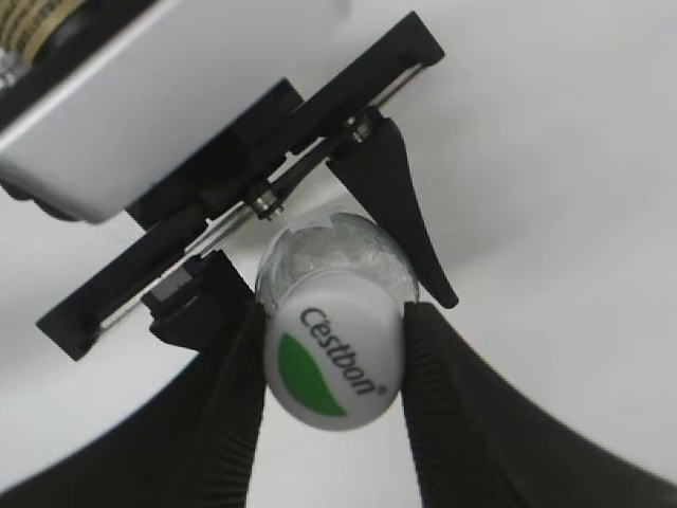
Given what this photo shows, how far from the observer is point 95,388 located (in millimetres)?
280

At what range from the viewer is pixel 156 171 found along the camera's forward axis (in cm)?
9.6

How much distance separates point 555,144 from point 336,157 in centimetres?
16.7

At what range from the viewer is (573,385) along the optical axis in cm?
28.9

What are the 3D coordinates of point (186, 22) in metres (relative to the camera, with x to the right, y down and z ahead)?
(-0.024, -0.034, 0.083)

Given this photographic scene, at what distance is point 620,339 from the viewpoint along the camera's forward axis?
0.29 metres

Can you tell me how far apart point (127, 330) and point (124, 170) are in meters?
0.21

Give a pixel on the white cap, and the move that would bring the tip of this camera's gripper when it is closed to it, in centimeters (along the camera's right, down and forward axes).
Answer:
(330, 357), offset (-0.1, 0.0, -1.5)

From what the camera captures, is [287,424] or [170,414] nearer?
[170,414]

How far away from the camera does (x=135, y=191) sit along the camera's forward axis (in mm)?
96

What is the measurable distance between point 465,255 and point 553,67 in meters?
0.11

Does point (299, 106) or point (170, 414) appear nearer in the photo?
point (170, 414)

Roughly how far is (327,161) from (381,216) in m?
0.03

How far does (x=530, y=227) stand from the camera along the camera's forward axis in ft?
0.93

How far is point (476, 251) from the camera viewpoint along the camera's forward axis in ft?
0.93

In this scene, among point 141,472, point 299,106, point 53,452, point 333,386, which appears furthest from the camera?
point 53,452

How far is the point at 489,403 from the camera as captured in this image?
3.07 inches

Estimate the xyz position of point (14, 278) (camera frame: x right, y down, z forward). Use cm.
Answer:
(-17.2, 2.3, 27.6)
